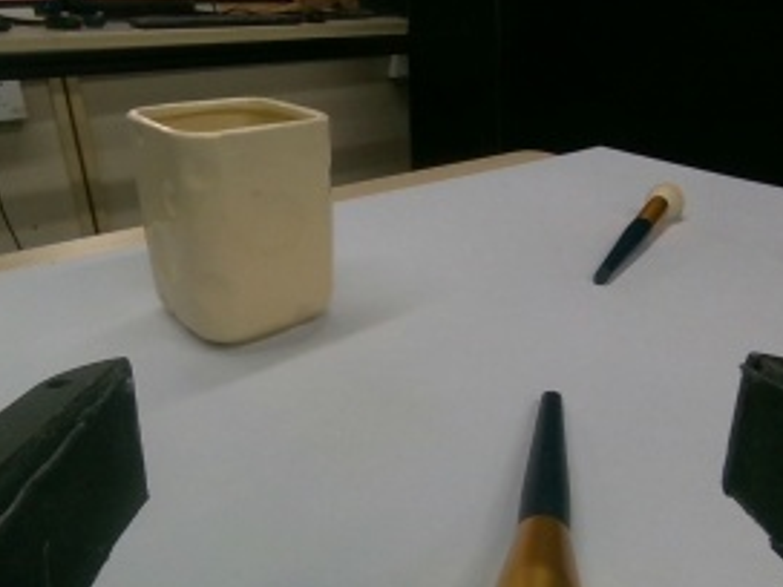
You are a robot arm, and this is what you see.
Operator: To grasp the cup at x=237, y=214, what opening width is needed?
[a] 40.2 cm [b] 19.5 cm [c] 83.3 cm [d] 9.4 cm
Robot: [d]
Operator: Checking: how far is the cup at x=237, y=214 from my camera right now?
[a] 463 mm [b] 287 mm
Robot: [b]
